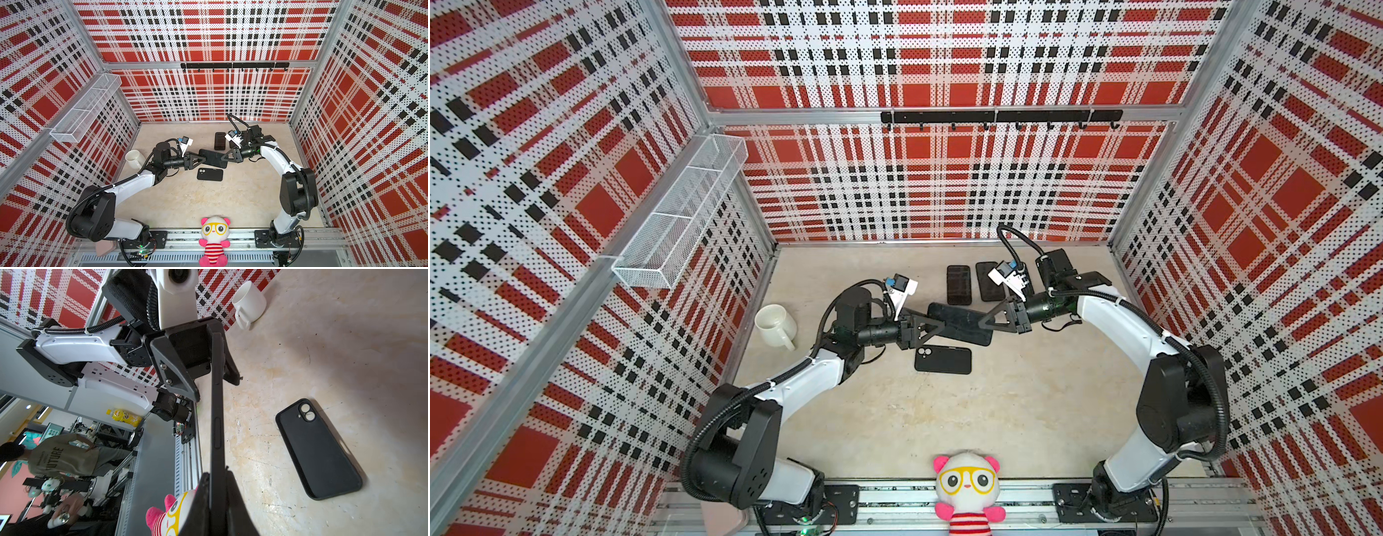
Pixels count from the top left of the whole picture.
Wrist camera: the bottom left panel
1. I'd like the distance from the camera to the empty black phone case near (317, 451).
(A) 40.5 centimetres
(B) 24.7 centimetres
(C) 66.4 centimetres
(B)
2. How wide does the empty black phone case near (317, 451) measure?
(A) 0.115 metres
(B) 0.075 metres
(B)
